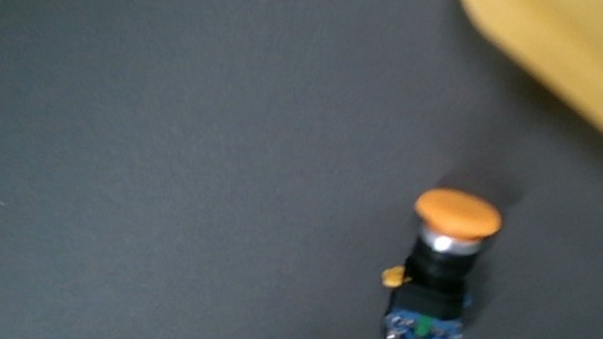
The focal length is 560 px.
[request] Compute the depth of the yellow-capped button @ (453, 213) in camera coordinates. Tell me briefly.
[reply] Somewhere near 248 millimeters.
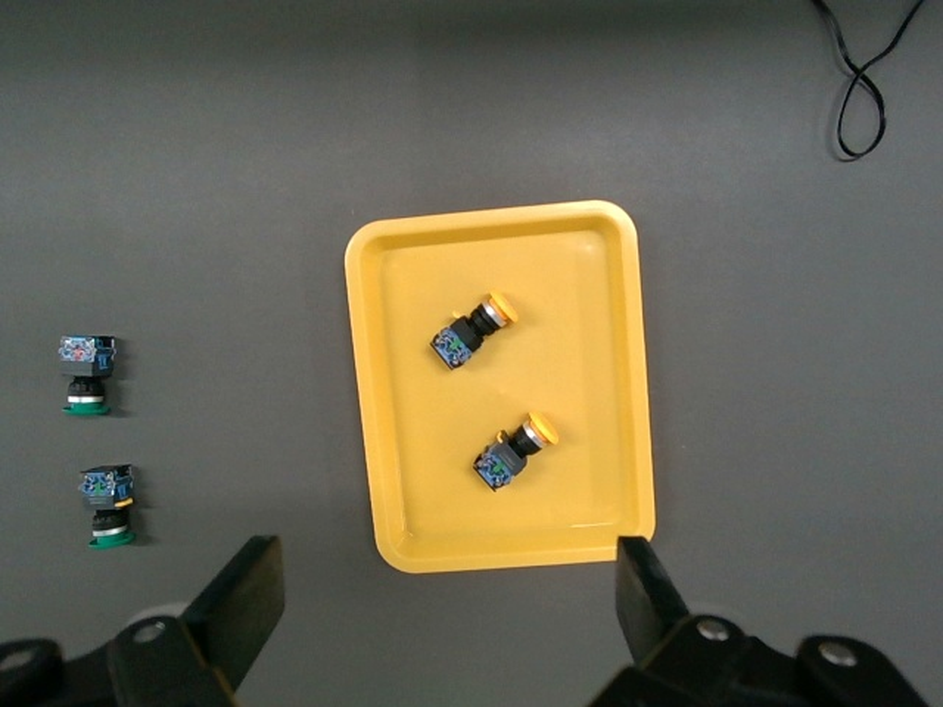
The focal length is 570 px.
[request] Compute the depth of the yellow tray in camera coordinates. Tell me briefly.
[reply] Somewhere near 538 millimeters.
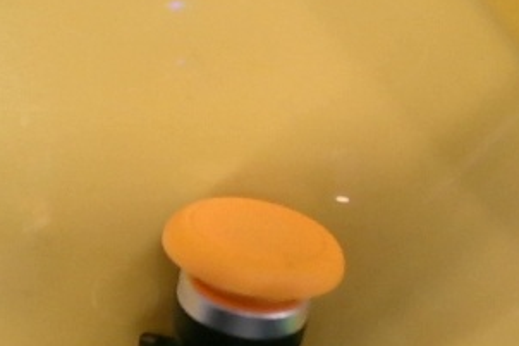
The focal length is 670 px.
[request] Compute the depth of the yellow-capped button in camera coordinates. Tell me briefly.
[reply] Somewhere near 134 millimeters.
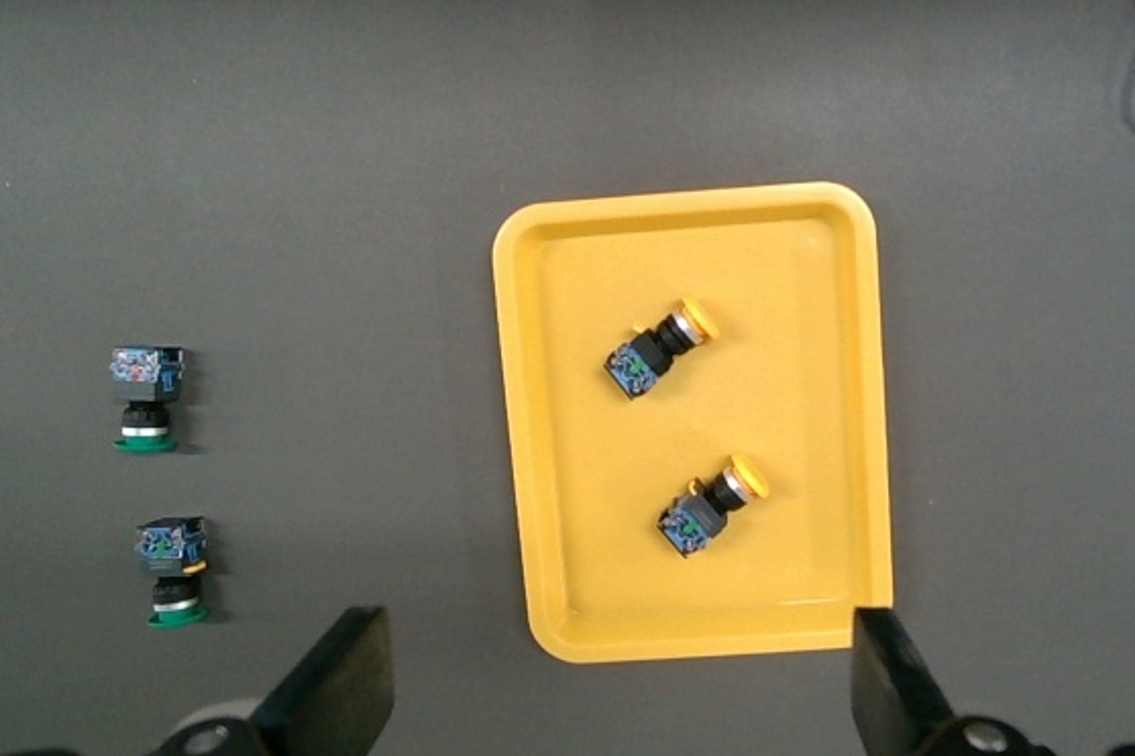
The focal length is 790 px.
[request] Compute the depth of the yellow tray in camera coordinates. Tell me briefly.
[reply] Somewhere near 569 millimeters.
